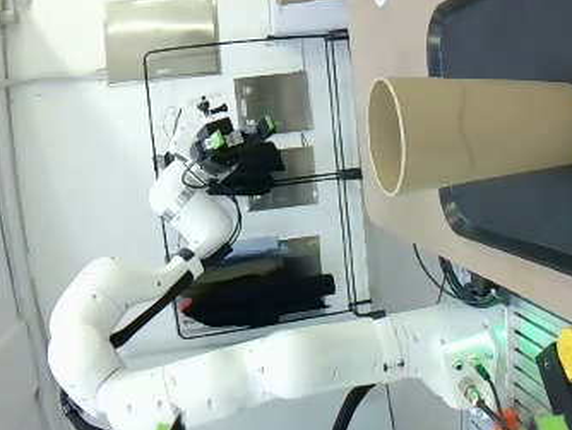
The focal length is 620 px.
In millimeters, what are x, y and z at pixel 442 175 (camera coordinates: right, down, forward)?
(107, -28, 419)

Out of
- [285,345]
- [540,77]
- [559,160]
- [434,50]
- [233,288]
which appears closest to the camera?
[559,160]

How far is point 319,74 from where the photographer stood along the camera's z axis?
13.992 ft

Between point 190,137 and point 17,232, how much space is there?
3.394 meters

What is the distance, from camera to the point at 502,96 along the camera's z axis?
42.0cm

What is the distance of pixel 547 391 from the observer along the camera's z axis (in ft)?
2.545

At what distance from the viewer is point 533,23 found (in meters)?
0.490

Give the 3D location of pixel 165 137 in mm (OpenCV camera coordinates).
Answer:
(-835, -534, 4219)

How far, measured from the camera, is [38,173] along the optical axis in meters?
4.211

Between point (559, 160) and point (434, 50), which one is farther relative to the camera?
point (434, 50)

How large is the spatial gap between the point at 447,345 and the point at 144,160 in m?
3.583

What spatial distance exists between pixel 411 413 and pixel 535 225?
3.724m

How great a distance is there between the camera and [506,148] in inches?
16.47

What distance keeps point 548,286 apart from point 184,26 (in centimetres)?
405.8

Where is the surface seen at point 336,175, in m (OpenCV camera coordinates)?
(0.340, -0.269, 4.208)

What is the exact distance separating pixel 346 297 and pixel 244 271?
0.725 metres

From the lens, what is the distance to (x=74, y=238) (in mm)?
4231

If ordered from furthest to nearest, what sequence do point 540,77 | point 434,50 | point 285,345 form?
point 285,345 > point 434,50 > point 540,77

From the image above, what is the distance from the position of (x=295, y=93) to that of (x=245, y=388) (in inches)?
139.16

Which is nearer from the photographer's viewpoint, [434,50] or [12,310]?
[434,50]

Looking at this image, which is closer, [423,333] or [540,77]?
[540,77]

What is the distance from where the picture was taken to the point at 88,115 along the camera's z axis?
422.3cm

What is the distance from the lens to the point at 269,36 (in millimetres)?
4253
